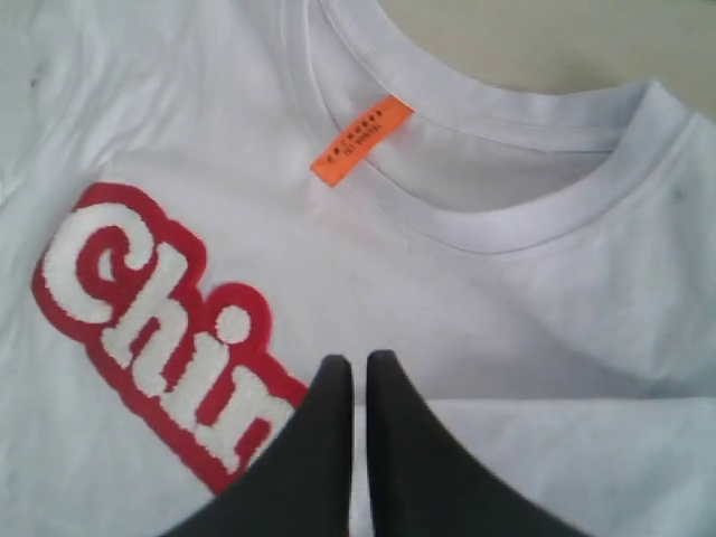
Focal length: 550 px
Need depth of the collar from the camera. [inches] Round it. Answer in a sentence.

It's 8 inches away.

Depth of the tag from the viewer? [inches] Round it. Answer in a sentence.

The camera is 9 inches from the tag.

